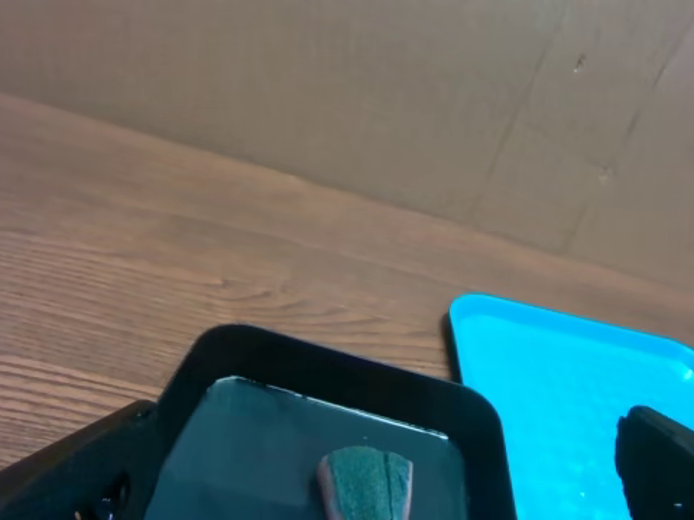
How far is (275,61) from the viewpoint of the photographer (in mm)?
554

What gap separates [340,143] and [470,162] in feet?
0.550

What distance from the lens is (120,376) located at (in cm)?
29.3

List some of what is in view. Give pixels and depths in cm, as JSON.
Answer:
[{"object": "black tray", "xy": [219, 363], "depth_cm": 29.5}, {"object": "dark green sponge", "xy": [365, 484], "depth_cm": 24.0}]

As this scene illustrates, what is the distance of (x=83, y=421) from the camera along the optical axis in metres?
0.263

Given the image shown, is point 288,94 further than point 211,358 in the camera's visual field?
Yes

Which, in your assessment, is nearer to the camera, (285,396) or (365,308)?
(285,396)

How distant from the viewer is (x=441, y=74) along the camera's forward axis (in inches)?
21.42

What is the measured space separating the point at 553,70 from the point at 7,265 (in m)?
0.559

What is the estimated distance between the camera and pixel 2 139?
1.636 feet

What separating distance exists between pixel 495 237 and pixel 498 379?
292mm

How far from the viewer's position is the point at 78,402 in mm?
273

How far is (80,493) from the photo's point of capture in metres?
0.075

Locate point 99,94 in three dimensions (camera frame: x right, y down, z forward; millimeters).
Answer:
(-295, -198, 590)

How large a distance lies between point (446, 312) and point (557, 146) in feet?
0.959

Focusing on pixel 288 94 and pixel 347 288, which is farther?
pixel 288 94

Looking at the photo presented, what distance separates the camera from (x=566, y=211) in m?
0.614

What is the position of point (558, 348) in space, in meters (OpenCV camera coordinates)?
(0.202, 0.085, 0.429)
